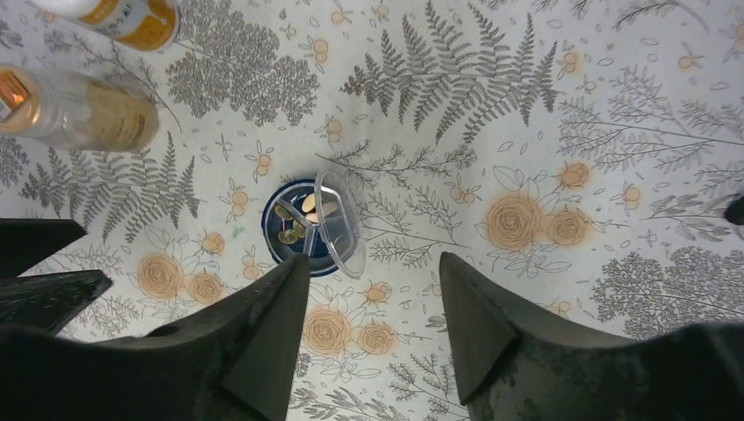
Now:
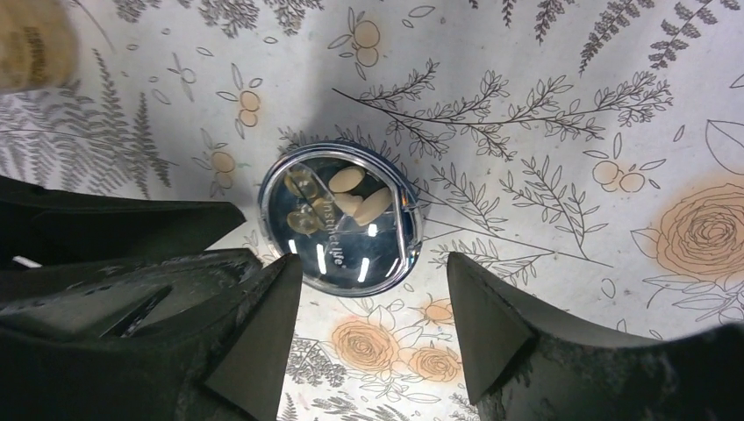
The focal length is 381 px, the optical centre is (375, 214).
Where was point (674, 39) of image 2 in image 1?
[471, 131]
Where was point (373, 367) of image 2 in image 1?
[331, 351]
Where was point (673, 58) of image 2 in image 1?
[472, 139]
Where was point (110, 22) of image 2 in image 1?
[184, 117]
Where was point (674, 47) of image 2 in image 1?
[472, 134]
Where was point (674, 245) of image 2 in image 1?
[495, 231]
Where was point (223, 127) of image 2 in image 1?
[244, 176]
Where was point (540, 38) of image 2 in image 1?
[416, 129]
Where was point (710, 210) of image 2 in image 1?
[506, 210]
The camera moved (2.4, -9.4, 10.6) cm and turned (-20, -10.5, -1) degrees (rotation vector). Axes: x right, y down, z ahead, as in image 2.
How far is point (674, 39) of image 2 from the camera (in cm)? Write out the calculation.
In image 1: (471, 131)
Lens distortion: small
Corrected for the turn = (471, 131) rotated by (20, 10.5, 1) degrees = (577, -37)
Parallax in x = 577 - 674 = -97 px
Pixels from centre = 577 - 375 = 202 px
Depth = (focal length × move right - pixels from centre × move ahead) / parallax = (381 × 2.4 - 202 × 10.6) / (-97) = (914.4 - 2141.2) / (-97) = -1226.8 / (-97) = 12.6 cm
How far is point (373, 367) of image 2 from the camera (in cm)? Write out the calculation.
In image 1: (331, 351)
Lens distortion: small
Corrected for the turn = (331, 351) rotated by (20, 10.5, 1) degrees = (401, 212)
Parallax in y = 212 - 367 = -155 px
Pixels from centre = 212 - 214 = -2 px
Depth = (focal length × move down - pixels from centre × move ahead) / parallax = (381 × (-9.4) - (-2) × 10.6) / (-155) = (-3581.4 - (-21.2)) / (-155) = -3560.2 / (-155) = 23.0 cm
